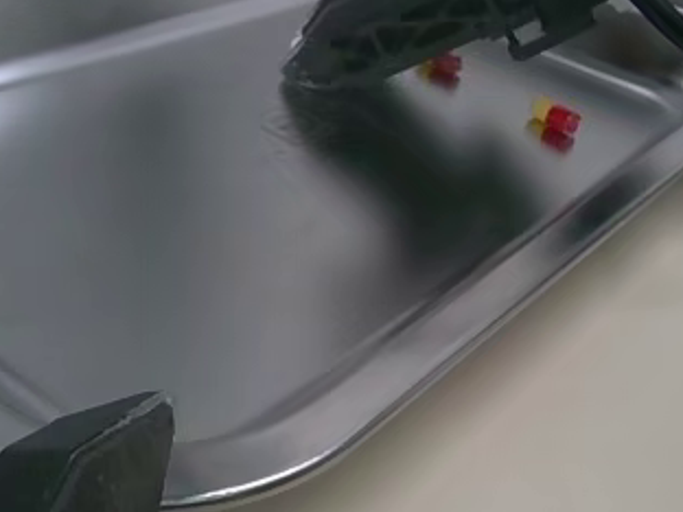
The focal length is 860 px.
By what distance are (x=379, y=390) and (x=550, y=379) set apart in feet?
0.176

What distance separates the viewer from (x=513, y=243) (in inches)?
8.98

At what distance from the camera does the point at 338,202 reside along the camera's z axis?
0.237 meters

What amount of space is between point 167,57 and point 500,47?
5.15 inches

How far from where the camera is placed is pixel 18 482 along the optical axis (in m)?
0.071

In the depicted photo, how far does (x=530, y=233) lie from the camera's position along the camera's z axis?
233 millimetres

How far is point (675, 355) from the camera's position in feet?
0.636

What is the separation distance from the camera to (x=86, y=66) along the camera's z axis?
11.41 inches

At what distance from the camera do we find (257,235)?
21.9 centimetres

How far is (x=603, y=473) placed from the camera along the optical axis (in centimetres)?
16.0

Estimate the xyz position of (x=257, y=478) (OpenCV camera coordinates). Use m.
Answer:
(-0.012, 0.032, 0.124)

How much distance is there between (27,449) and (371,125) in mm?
212

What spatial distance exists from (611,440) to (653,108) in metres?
0.182

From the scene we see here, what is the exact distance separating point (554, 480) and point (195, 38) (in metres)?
0.221

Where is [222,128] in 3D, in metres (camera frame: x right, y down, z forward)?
(-0.035, -0.038, 0.266)

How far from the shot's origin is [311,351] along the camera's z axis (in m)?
0.184

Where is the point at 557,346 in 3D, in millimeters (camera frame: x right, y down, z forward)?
(49, 21, 192)

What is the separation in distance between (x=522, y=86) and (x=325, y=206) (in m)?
0.119
